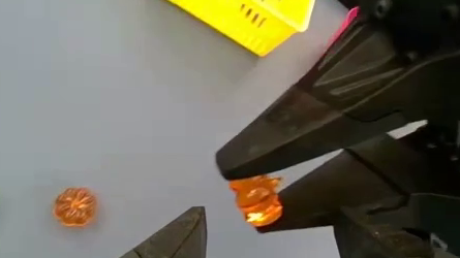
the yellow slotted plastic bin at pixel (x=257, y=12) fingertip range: 23 centimeters
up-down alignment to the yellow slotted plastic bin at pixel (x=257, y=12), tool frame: 8 centimeters up
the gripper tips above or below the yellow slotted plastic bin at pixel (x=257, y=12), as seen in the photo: below
